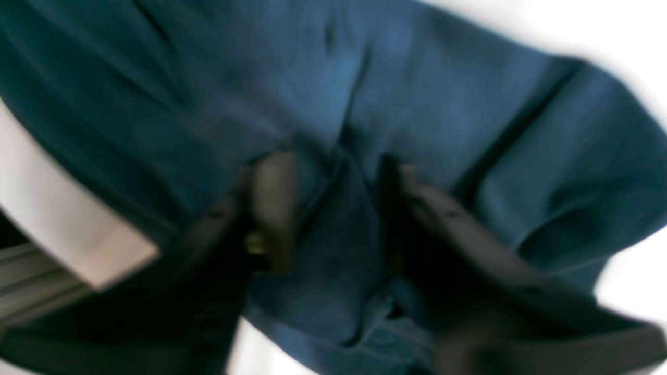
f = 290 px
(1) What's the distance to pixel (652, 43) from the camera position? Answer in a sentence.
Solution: Pixel (652, 43) is at a depth of 13.6 centimetres.
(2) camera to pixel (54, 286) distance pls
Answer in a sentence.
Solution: Pixel (54, 286) has a depth from the camera of 22.4 centimetres.
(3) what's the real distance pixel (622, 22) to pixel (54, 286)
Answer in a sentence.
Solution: The distance from pixel (622, 22) to pixel (54, 286) is 40.9 centimetres.
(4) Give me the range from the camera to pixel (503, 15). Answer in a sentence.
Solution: From the viewpoint of this photo, pixel (503, 15) is 14.7 centimetres away.
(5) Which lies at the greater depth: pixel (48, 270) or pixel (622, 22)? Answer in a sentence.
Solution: Comparing pixel (48, 270) with pixel (622, 22), the object at greater depth is pixel (48, 270).
